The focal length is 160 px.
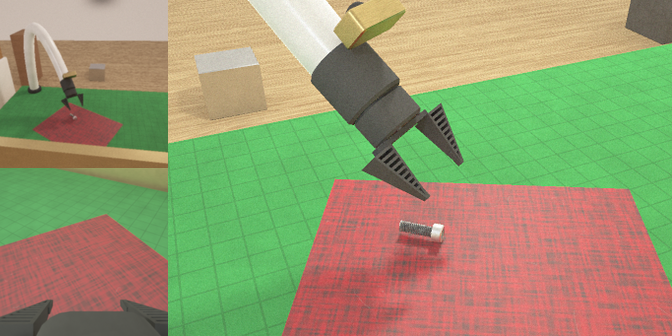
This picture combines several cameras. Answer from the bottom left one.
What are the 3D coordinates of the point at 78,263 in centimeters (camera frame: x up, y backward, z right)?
(-2.0, -27.3, -0.9)

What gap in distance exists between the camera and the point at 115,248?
0.303 m

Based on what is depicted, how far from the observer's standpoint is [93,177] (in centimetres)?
58.9

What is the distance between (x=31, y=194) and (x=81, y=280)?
1.148ft

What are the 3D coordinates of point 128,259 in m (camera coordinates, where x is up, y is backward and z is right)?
(-0.014, -0.282, 0.078)

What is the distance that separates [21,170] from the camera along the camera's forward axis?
2.128ft

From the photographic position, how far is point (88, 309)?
213mm

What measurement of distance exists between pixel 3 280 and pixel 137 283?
208 millimetres

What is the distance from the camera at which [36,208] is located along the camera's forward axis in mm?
413

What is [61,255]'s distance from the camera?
0.286m

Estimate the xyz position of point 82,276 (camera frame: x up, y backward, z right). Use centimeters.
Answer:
(-3.9, -25.3, -0.2)

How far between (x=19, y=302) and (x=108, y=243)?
188 millimetres

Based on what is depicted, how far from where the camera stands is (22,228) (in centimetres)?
34.9

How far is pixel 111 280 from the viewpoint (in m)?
0.249

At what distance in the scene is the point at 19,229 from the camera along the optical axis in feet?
1.138

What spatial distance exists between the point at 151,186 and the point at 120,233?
0.299m
